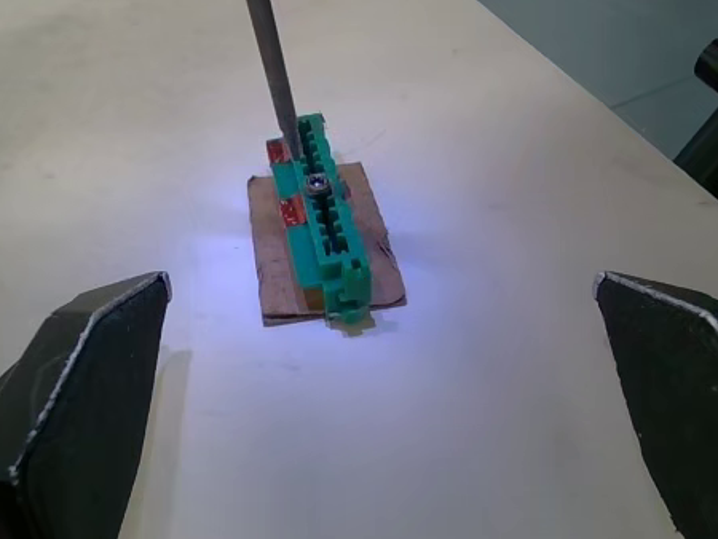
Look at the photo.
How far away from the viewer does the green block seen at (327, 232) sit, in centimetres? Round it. 12 cm
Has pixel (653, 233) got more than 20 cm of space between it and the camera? nope
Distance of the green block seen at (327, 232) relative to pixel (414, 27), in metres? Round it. 0.10 m
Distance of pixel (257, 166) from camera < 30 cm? yep
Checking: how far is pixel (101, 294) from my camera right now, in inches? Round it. 3 in
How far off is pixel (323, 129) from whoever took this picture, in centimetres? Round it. 13 cm
